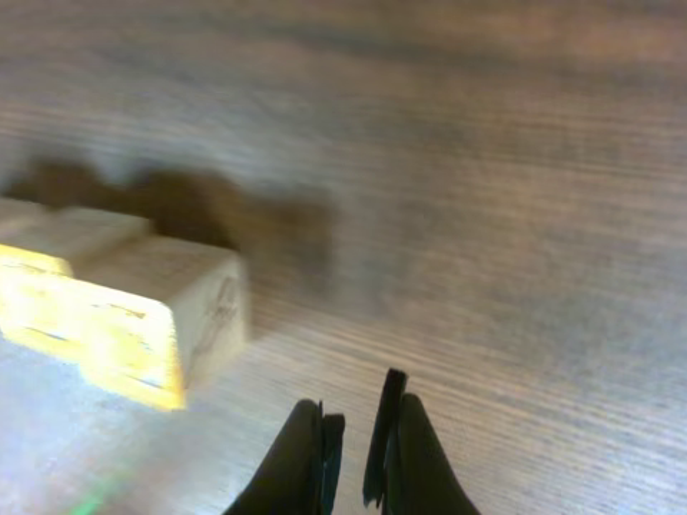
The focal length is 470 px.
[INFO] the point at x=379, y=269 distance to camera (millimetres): 105
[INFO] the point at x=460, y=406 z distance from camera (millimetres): 110
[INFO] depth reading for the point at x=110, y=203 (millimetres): 134
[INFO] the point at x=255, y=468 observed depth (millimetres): 152
